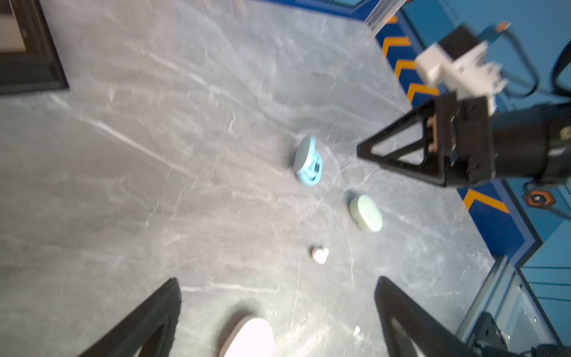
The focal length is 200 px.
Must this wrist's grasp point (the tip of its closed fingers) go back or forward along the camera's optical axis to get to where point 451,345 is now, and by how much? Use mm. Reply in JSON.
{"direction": "back", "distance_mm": 33}

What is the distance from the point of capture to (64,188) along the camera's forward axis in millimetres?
195

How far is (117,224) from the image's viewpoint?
8.03 inches

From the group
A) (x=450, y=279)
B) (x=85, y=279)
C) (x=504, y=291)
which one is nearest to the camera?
(x=85, y=279)

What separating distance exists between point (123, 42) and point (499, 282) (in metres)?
0.862

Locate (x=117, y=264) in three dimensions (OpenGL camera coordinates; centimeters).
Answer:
(-15.7, -8.2, -19.4)

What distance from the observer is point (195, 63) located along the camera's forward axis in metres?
0.305

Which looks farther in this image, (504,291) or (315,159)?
(504,291)

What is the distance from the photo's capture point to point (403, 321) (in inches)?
3.15

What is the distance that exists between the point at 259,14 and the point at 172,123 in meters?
0.302

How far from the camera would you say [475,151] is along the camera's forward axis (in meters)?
0.159

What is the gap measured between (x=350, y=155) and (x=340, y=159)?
0.094ft

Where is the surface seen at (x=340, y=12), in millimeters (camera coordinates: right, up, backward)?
(173, 433, -571)

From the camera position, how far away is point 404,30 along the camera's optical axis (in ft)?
1.973

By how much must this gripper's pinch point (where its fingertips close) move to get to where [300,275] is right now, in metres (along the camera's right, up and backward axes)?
(0.029, -0.077, -0.175)

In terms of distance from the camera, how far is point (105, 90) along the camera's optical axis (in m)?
0.238

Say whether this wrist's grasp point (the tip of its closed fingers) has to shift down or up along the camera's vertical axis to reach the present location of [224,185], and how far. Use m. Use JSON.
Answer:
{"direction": "up", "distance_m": 0.037}

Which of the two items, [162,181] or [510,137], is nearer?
[510,137]

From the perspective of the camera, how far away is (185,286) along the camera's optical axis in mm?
212

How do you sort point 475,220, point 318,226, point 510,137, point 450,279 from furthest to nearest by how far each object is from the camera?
point 475,220, point 450,279, point 318,226, point 510,137

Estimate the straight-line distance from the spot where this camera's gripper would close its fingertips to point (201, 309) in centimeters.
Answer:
16.6

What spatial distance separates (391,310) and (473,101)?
0.564ft

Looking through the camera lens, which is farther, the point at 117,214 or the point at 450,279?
the point at 450,279

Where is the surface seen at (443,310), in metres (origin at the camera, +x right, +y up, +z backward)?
(0.300, -0.233, -0.366)

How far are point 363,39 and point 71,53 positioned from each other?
638 millimetres

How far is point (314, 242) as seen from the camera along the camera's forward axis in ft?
0.968

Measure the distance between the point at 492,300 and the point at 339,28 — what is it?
0.705 metres
